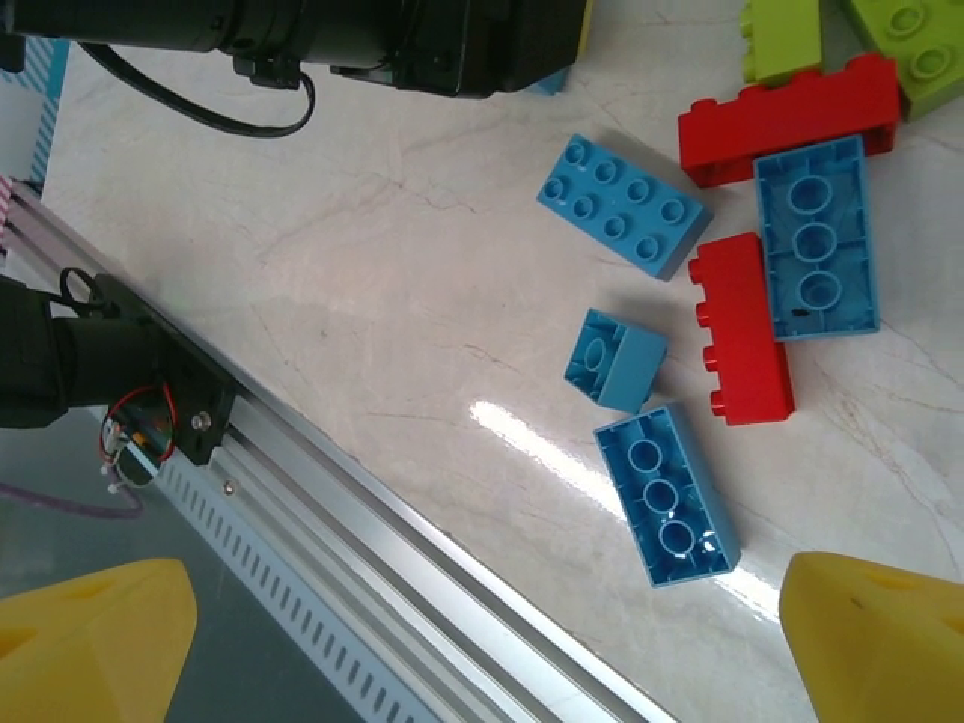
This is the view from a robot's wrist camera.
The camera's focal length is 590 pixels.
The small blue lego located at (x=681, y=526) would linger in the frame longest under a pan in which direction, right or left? right
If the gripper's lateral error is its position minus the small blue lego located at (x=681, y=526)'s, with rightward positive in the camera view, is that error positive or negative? negative
